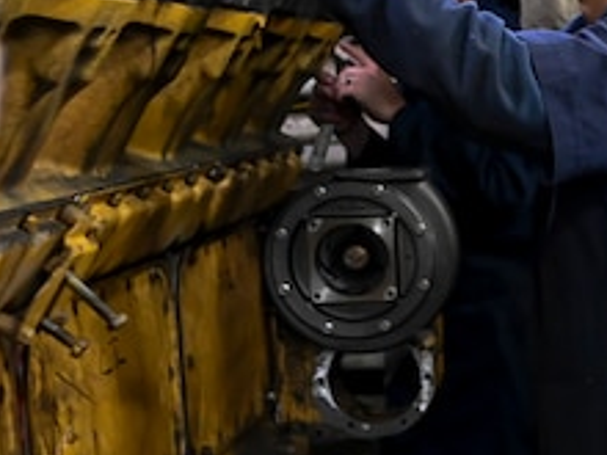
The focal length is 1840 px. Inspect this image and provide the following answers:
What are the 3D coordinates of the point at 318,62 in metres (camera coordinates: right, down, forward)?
(0.02, -0.27, 2.94)

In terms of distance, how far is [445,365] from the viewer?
3.06 metres

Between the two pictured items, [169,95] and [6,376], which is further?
[169,95]

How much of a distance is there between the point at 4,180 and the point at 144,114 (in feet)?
1.54

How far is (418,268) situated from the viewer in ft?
8.64

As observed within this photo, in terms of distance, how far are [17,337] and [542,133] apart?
0.83m

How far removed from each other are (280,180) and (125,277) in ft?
2.32

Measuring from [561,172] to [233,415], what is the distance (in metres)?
0.63

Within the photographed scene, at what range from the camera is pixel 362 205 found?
104 inches

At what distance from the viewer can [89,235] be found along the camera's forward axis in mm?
1751

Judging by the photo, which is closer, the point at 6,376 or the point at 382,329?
the point at 6,376

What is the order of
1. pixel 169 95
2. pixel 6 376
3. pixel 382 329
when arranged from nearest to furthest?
pixel 6 376, pixel 169 95, pixel 382 329

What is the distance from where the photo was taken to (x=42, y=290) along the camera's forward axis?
1.66 m

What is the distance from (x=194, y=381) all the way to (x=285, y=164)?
0.55 m

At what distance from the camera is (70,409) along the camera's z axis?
1.88 metres

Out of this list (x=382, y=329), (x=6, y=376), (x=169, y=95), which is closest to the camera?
(x=6, y=376)

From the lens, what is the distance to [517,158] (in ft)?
9.53

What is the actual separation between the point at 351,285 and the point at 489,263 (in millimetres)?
452

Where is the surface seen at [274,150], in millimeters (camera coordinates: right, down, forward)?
(-44, -118, 2815)

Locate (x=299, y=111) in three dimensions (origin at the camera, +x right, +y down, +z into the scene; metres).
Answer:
(-0.01, -0.20, 3.16)

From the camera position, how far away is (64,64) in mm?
1679

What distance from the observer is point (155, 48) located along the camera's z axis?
1.98 m
